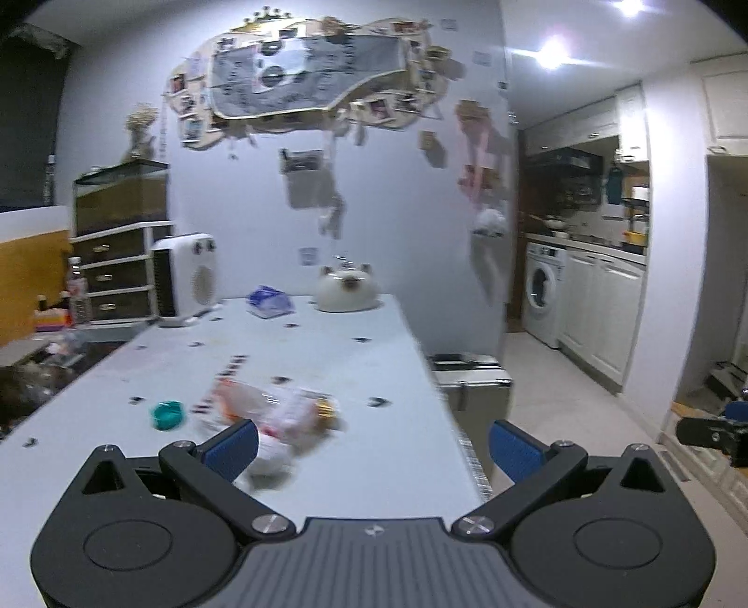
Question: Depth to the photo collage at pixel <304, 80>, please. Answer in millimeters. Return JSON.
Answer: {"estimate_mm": 845}

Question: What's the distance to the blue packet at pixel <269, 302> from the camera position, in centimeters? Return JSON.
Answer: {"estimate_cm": 86.5}

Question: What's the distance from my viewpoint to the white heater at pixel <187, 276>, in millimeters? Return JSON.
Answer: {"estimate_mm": 803}

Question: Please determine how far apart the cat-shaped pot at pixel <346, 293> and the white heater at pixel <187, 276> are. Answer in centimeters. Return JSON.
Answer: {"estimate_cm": 42.3}

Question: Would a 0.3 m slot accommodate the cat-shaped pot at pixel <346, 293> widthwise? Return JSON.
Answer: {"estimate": true}

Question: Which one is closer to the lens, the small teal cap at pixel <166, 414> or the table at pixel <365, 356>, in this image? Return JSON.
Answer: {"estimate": "small teal cap"}

